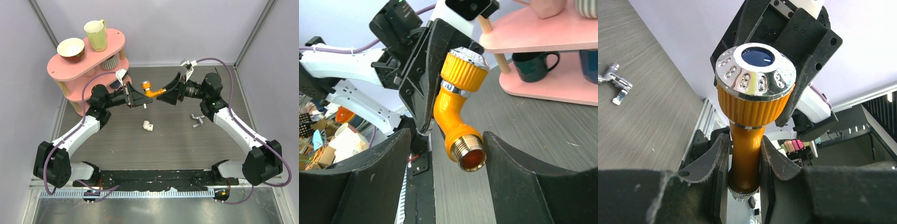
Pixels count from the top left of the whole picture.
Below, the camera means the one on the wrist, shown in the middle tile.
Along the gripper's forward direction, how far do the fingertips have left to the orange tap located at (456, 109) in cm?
1.6 cm more.
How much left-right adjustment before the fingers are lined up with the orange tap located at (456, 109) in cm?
Just about 0.8 cm right.
